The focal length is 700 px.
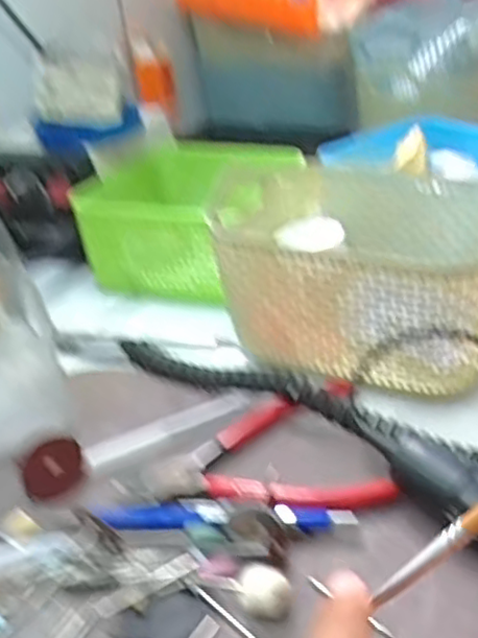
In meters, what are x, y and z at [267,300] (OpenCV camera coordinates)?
(0.016, -0.009, 0.383)

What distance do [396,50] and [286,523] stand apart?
44.1 centimetres

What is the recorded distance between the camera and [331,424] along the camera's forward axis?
1.137 ft

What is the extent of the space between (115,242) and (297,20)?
30.7 centimetres

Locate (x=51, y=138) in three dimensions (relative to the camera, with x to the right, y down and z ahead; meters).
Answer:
(-0.129, -0.122, 0.541)

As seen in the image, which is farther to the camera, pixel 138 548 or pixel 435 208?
pixel 435 208

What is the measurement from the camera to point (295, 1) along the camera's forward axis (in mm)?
651

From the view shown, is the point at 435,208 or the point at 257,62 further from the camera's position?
the point at 257,62

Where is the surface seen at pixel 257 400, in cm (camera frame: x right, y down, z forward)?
(1.0, 4.4, 37.1)

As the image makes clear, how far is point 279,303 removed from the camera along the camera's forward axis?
37.9 centimetres

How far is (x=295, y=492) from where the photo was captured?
0.31 m

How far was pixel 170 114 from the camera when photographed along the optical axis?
73.5cm

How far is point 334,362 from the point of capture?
1.252ft

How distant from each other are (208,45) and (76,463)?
530 mm

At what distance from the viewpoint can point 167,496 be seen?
32.1cm

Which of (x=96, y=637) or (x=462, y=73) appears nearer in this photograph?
(x=96, y=637)

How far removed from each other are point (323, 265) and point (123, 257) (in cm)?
18.9

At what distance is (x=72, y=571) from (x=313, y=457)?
124 mm

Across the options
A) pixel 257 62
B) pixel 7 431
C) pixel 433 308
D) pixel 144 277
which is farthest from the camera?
pixel 257 62

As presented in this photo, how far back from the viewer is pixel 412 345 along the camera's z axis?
1.142ft

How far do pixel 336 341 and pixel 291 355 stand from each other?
0.03m

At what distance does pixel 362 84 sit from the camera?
0.67 metres

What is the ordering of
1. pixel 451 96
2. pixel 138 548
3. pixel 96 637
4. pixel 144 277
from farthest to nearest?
pixel 451 96
pixel 144 277
pixel 138 548
pixel 96 637
